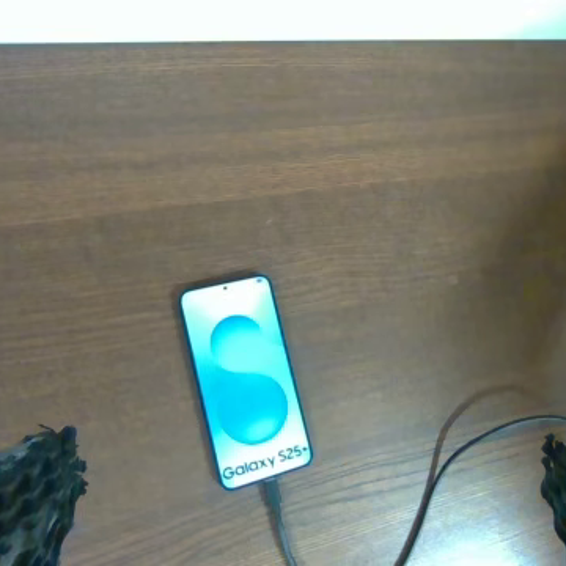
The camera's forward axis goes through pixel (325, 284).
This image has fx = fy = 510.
Report x, y, z in cm for the phone, relative to the camera, with axes x forward, y left, z up. (40.2, 5.3, -11.6)
